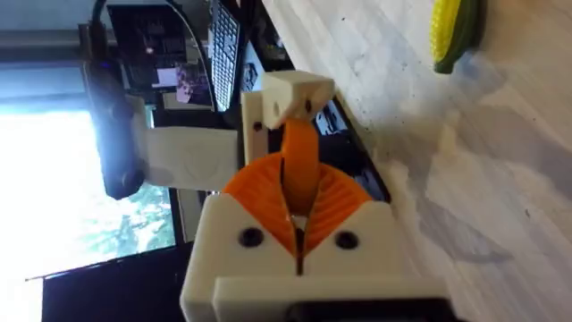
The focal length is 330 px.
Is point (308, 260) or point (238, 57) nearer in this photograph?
point (308, 260)

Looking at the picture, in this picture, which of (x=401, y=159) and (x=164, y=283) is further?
(x=164, y=283)

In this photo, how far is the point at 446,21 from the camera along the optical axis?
261 mm

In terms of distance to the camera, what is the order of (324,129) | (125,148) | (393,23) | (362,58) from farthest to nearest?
1. (324,129)
2. (362,58)
3. (393,23)
4. (125,148)

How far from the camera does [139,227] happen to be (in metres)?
3.195

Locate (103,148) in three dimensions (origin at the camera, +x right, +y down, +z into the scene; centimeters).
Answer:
(-16.1, -0.6, 28.3)

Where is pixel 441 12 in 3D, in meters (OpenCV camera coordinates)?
(0.121, -0.115, 0.263)

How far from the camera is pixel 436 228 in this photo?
0.342 metres

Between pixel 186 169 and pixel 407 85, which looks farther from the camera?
pixel 407 85

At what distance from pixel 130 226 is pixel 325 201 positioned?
11.319 ft

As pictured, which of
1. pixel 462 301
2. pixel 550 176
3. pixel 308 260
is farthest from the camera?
pixel 462 301

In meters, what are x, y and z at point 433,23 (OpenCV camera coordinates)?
(0.120, -0.110, 0.272)

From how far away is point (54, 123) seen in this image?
289.6 cm

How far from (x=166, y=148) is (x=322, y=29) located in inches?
13.22

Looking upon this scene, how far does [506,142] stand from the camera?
0.259 meters

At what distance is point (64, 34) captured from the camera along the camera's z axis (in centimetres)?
262.7

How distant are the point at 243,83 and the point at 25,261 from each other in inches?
124.91

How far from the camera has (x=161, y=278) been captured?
5.772 ft

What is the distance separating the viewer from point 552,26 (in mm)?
218

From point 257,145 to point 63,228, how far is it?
3.498 meters

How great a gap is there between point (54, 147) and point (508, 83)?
3515 mm

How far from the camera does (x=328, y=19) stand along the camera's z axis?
492 mm

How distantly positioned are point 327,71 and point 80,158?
319.1cm
